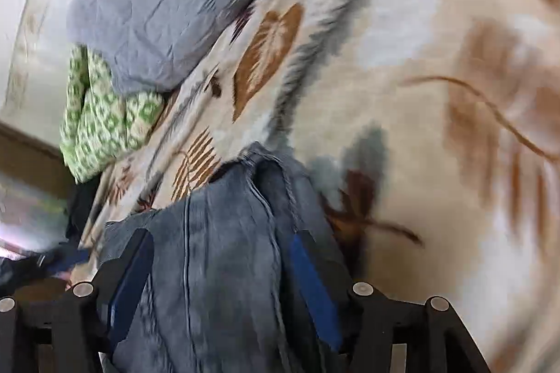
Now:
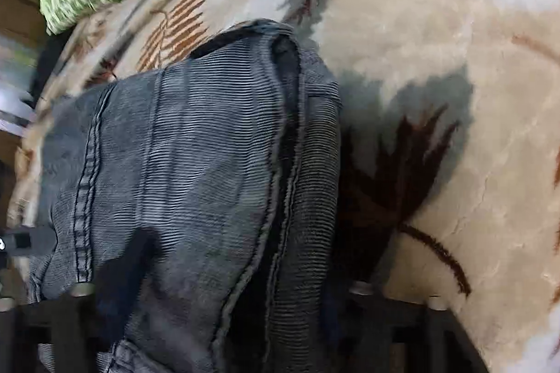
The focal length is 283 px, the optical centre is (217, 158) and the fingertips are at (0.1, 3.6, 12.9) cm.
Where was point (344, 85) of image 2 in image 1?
[312, 168]
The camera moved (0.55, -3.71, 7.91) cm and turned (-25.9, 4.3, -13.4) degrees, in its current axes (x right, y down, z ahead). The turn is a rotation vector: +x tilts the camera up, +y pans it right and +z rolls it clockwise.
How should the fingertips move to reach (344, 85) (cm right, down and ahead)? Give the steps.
Match in image 1: (312, 168)
Lens distortion: too large to triangulate
Depth ~ 12.3 cm
Right of the camera ~ 6.1 cm
Down from the camera ~ -3.5 cm
From the fingertips = (right, down, depth) - fingertips = (6.1, -3.5, 12.3) - (0.1, 3.6, 12.9) = (6.0, -7.1, -0.6) cm
If I closed now, would that point be between the fingertips? no
